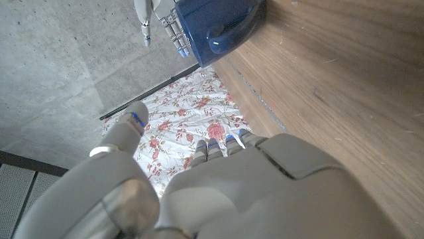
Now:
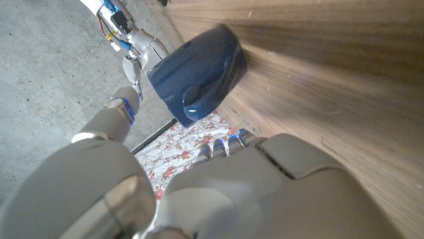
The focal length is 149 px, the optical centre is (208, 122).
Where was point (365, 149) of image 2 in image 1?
[345, 92]
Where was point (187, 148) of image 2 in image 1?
[185, 106]
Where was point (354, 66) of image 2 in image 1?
[357, 14]
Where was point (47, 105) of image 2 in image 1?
[40, 34]
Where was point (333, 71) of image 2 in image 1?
[340, 20]
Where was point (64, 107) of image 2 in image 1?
[59, 41]
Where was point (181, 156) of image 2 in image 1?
[177, 113]
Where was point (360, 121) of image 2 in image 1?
[348, 66]
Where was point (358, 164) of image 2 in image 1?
[336, 108]
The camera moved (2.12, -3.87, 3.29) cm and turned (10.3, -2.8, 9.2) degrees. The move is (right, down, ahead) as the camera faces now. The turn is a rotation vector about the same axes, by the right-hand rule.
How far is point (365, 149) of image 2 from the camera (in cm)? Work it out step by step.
Same point in image 1: (345, 92)
Lens distortion: small
Corrected for the turn = (345, 92) rotated by (-10.3, 2.8, -9.2) degrees = (349, 96)
Parallax in y = 96 - 149 = -53 px
Pixels from centre = 96 - 122 = -26 px
Depth = (focal length * move down - pixels from centre * move ahead) / parallax = (149 * (-3.87) - (-26) * 3.29) / (-53) = (-576.63 - (-85.54)) / (-53) = -491.09 / (-53) = 9.3 cm
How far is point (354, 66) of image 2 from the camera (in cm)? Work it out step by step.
Same point in image 1: (357, 14)
Lens distortion: small, but non-square pixels can throw off triangulation
Estimated depth ≈ 7.7 cm
